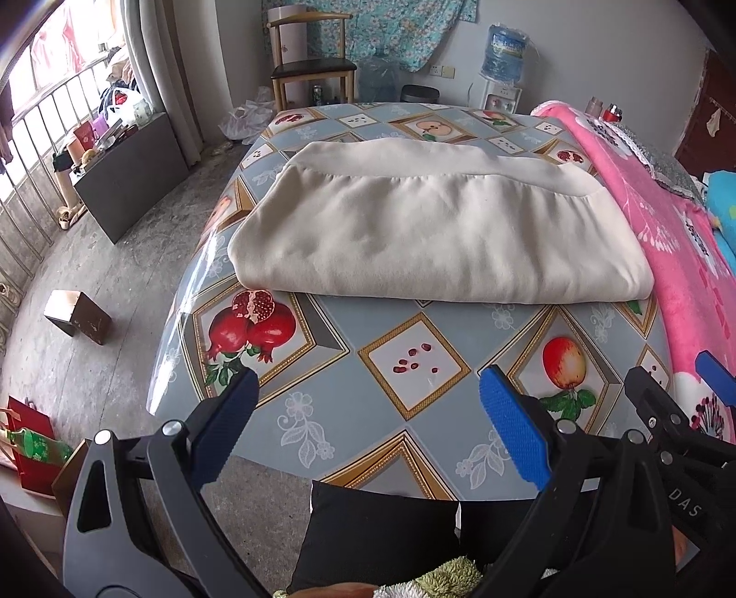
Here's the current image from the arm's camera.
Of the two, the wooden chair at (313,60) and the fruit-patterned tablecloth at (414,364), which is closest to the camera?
fruit-patterned tablecloth
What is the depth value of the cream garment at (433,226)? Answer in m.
0.267
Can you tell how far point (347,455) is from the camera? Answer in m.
0.185
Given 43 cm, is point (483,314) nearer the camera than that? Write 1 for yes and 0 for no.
1
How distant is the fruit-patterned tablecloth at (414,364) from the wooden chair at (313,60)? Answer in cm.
165.9
